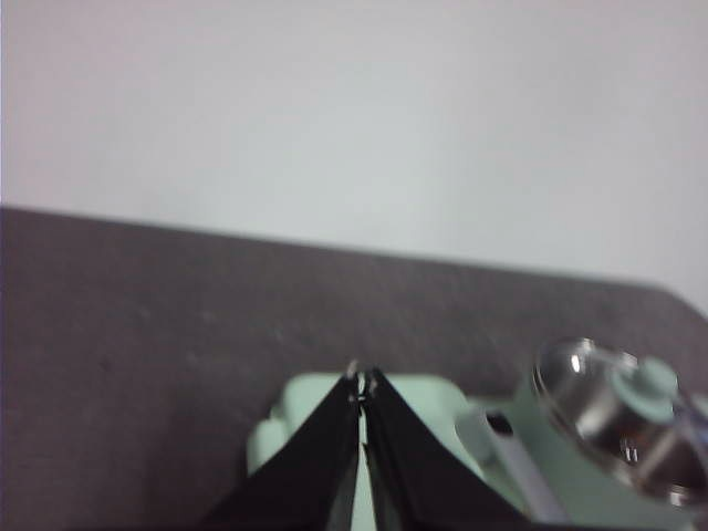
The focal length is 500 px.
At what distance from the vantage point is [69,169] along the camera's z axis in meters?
0.626

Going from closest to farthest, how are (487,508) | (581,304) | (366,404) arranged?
(487,508)
(366,404)
(581,304)

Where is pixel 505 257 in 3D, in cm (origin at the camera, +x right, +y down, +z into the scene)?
(26.0, -1.6, 91.7)

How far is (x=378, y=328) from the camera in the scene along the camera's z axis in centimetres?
64.3

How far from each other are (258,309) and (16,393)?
25.3 cm

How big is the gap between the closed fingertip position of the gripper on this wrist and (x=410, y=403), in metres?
0.306

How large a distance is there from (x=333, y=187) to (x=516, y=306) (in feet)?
1.133

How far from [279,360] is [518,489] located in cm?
28.7

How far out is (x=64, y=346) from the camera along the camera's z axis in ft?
1.543

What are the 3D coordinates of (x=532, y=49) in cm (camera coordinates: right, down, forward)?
(23.7, -30.3, 70.5)

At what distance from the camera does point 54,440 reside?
39.1 centimetres

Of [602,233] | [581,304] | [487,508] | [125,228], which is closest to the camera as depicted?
[487,508]

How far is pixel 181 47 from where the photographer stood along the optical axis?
58.7cm

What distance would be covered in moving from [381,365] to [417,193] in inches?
12.34

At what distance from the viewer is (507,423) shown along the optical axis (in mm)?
371

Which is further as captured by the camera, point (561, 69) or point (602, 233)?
point (602, 233)

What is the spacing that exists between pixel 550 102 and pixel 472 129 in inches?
4.96

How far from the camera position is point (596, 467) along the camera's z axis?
0.344m

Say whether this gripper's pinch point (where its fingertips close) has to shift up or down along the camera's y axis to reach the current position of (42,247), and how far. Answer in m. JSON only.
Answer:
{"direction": "up", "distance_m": 0.051}

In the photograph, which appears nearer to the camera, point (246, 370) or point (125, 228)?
point (246, 370)

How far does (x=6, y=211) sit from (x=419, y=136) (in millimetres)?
546

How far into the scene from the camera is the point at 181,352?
1.669ft

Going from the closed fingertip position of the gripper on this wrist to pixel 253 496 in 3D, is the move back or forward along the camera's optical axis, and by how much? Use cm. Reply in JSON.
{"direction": "back", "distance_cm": 5.0}

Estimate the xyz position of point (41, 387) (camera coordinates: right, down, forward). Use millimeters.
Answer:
(-271, 103, 426)

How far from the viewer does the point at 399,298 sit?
0.721m

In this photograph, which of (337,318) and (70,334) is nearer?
(70,334)

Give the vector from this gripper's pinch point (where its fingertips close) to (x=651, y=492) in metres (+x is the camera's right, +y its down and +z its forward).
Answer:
(0.189, 0.120, 0.209)
